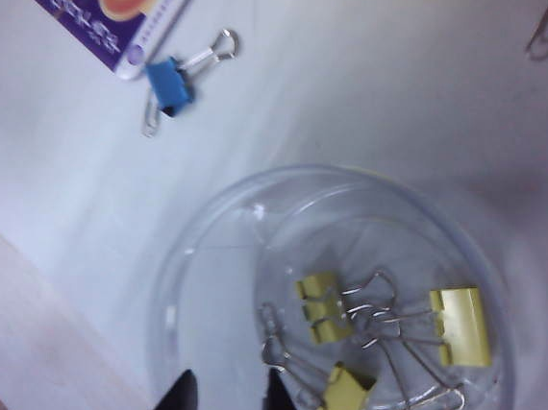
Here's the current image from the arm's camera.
- Do you know how far the fingertips are from the yellow clip located at x=458, y=307?
- 9.0 cm
